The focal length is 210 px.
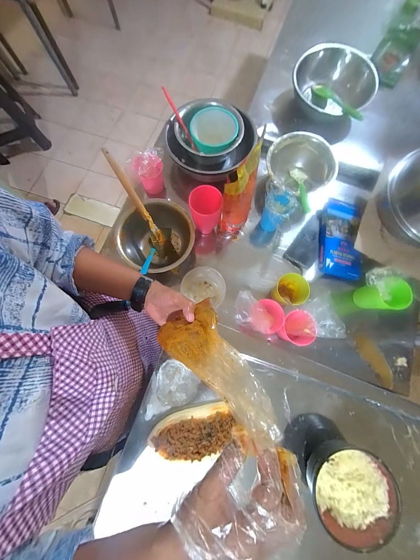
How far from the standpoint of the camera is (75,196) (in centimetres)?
132.2

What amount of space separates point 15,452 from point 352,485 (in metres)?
0.535

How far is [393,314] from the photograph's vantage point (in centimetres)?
68.4

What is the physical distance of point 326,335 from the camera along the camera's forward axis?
45.7 cm

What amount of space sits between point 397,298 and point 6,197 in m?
0.710

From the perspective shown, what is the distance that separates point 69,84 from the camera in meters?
1.428

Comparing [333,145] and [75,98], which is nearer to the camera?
[333,145]

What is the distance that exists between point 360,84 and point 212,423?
3.182 ft

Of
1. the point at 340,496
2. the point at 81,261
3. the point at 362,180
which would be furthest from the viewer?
the point at 362,180

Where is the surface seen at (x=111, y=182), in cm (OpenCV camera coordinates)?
(-65.0, -64.4, 136.2)

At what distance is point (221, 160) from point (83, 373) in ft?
2.130

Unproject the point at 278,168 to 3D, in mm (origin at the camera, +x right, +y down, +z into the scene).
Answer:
(223, -364, 673)

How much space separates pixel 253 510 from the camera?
17.4 cm

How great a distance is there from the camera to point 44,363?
21.2 centimetres

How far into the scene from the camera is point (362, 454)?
38.1cm

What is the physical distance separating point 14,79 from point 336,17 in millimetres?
2102

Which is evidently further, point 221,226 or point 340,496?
point 221,226

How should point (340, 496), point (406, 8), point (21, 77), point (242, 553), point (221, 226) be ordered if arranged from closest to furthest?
1. point (242, 553)
2. point (340, 496)
3. point (221, 226)
4. point (406, 8)
5. point (21, 77)

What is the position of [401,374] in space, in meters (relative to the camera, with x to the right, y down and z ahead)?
(0.486, 0.239, 0.523)

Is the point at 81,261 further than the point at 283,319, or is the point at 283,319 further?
the point at 283,319

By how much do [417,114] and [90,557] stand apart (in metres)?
1.243

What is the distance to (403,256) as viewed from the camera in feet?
1.699

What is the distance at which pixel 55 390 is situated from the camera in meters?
0.221
